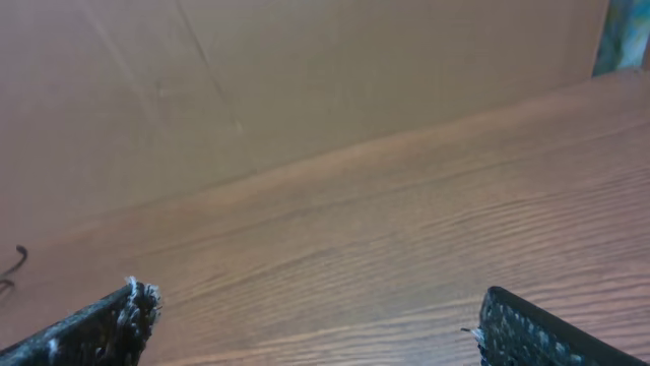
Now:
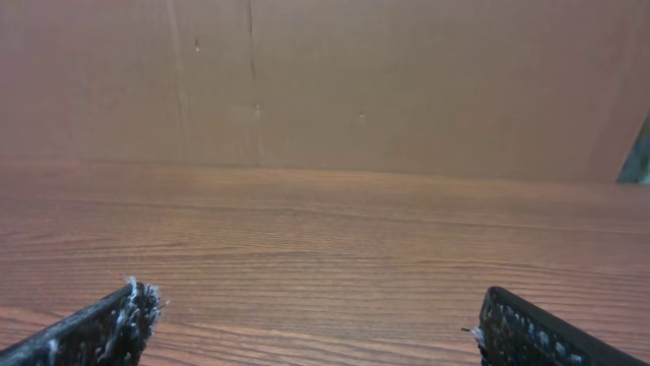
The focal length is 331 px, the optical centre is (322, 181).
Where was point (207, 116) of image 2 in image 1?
[195, 144]
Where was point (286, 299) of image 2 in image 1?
[321, 299]
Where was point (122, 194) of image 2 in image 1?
[151, 242]
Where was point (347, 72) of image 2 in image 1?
[307, 62]
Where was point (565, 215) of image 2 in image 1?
[545, 133]
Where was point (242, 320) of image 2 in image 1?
[292, 330]
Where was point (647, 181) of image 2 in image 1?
[623, 64]
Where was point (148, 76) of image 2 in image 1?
[128, 128]
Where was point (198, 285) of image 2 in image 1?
[247, 309]
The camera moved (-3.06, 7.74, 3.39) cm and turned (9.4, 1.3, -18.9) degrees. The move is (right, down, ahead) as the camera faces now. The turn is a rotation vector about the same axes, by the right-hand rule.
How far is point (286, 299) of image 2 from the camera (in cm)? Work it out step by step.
Match in image 1: (321, 299)
Lens distortion: small
Without the rotation = (321, 299) rotated by (-9.4, -1.3, 18.9) degrees = (263, 355)
Disparity in y = 355 - 299 = 56 px
Pixels from centre = 355 - 181 = 174 px
Depth = (focal length * move down - pixels from centre * move ahead) / disparity = (331 * 7.74 - 174 * 3.39) / 56 = (2561.94 - 589.86) / 56 = 1972.08 / 56 = 35.2 cm
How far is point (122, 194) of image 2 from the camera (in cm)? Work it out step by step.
Match in image 1: (151, 242)
Lens distortion: small
Without the rotation = (151, 242) rotated by (-9.4, -1.3, 18.9) degrees = (116, 237)
Disparity in y = 237 - 194 = 43 px
Pixels from centre = 237 - 181 = 56 px
Depth = (focal length * move down - pixels from centre * move ahead) / disparity = (331 * 7.74 - 56 * 3.39) / 43 = (2561.94 - 189.84) / 43 = 2372.1 / 43 = 55.2 cm
